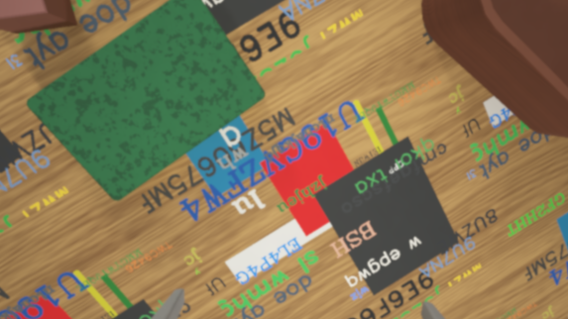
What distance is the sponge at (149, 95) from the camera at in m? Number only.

0.188

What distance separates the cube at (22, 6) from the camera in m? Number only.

0.165

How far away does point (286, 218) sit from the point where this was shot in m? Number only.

0.243

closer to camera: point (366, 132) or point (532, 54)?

point (532, 54)

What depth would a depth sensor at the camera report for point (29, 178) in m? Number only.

0.213

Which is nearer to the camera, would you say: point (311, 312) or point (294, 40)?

point (294, 40)

